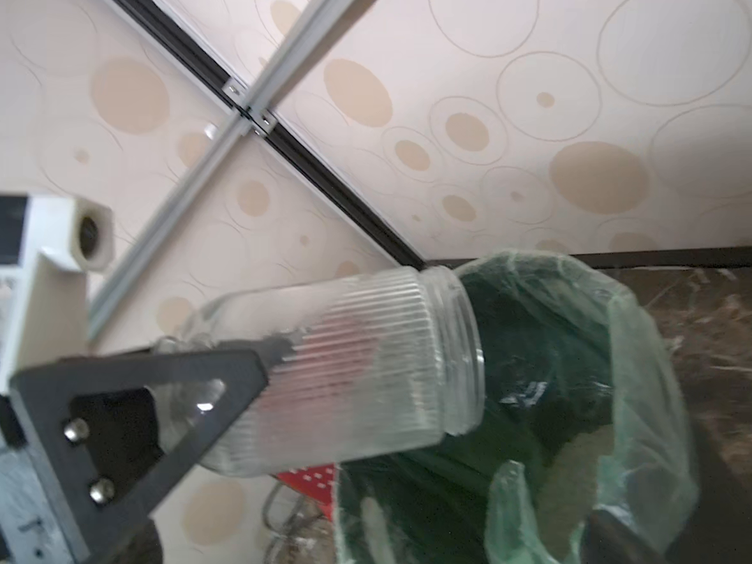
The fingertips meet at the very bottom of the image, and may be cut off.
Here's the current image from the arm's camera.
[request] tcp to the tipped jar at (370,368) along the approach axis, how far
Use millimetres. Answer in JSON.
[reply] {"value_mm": 78}
